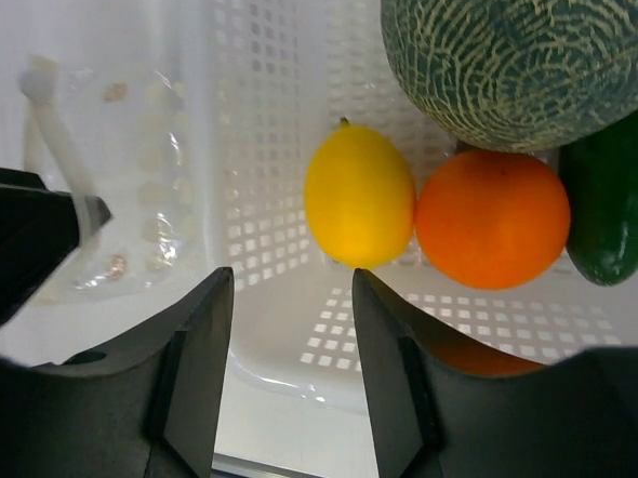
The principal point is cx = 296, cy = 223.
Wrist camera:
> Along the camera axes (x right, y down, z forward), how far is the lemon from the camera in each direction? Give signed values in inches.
(1.4, -0.5, 9.1)
